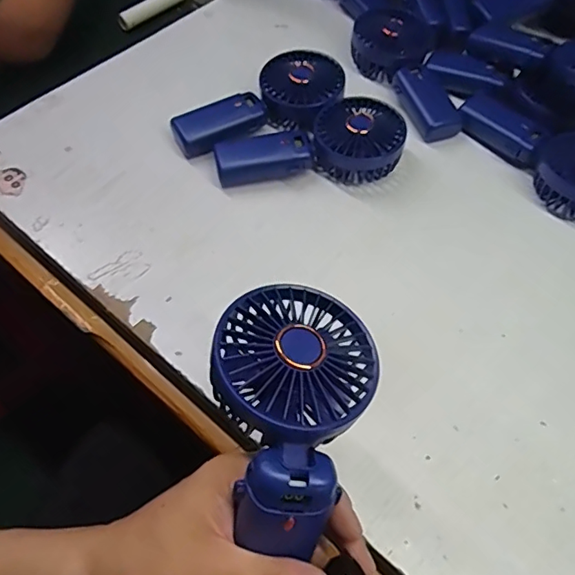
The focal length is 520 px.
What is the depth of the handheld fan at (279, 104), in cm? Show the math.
Edge pixels: (186, 157), (340, 65)
Real size ~ 18.2 cm
Apparent size = sqrt((340 - 186)**2 + (157 - 65)**2) = 179 px
Depth = focal length * real size / apparent size = 520 * 18.2 / 179 = 52.9 cm
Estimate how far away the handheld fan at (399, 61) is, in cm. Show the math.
Edge pixels: (385, 7), (428, 142)
Real size ~ 15.4 cm
Apparent size = sqrt((428 - 385)**2 + (142 - 7)**2) = 142 px
Depth = focal length * real size / apparent size = 520 * 15.4 / 142 = 56.4 cm
